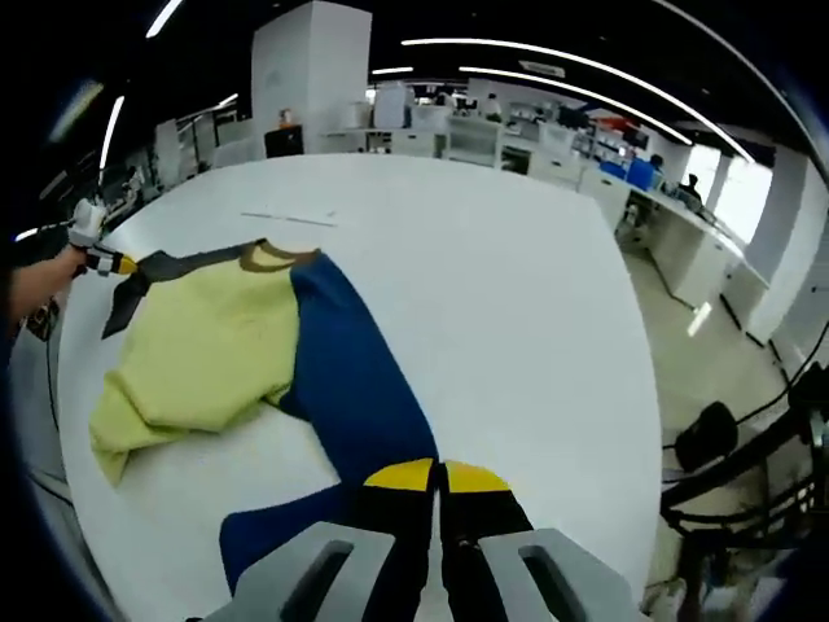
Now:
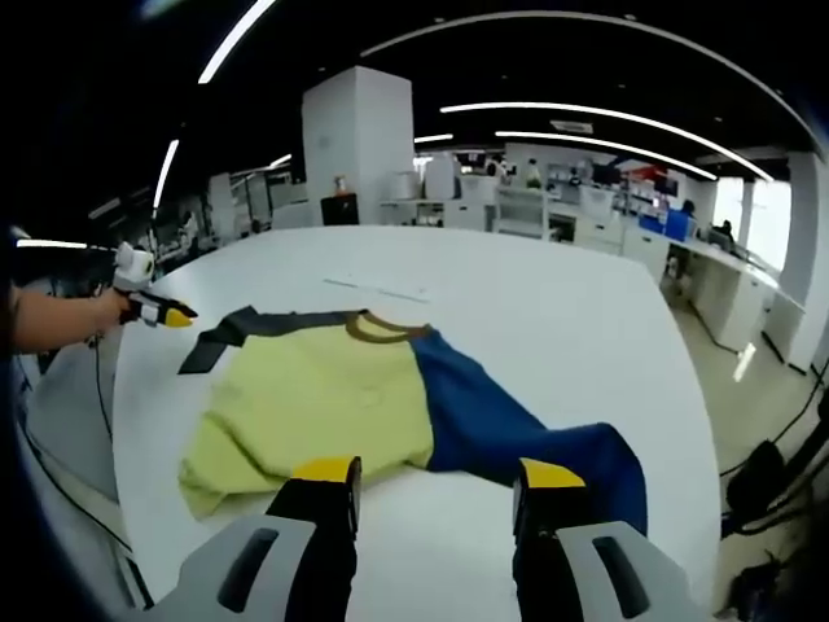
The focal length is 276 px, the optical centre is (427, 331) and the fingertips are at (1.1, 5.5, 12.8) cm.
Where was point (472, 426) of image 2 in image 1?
[329, 352]
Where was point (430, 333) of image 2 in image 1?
[319, 258]
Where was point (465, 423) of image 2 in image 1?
[324, 348]
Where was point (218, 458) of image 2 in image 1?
[116, 417]
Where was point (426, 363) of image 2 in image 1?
[305, 289]
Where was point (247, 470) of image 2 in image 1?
[138, 425]
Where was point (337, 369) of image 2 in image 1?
[224, 306]
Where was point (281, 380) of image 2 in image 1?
[170, 325]
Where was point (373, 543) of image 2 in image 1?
[226, 494]
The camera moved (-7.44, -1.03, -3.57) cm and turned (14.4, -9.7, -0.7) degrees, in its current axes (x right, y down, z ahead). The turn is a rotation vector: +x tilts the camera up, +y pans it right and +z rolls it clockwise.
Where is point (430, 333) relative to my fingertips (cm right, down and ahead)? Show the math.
Same point in image 1: (319, 258)
Lens distortion: too large to triangulate
Depth ≈ 36.0 cm
Right of the camera = (x − centre x) × depth ÷ focal length = (430 − 427) × 36.0 ÷ 276 = 0.4 cm
Down from the camera = (y − centre y) × depth ÷ focal length = (333 − 331) × 36.0 ÷ 276 = 0.3 cm
Offset = (right, down, depth) − fingertips = (0.4, 0.3, 36.0) − (1.1, 5.5, 12.8) = (-0.7, -5.2, 23.2) cm
Would the fingertips close on that exact spot? no
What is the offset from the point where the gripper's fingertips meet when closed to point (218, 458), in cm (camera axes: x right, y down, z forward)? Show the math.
Same point in image 1: (116, 417)
Lens distortion: too large to triangulate
Depth ≈ 16.1 cm
Right of the camera ≈ -17.3 cm
Down from the camera ≈ 10.5 cm
Offset = (right, down, depth) − fingertips = (-17.3, 10.5, 16.1) − (1.1, 5.5, 12.8) = (-18.4, 5.0, 3.3) cm
Would the fingertips close on that exact spot? no
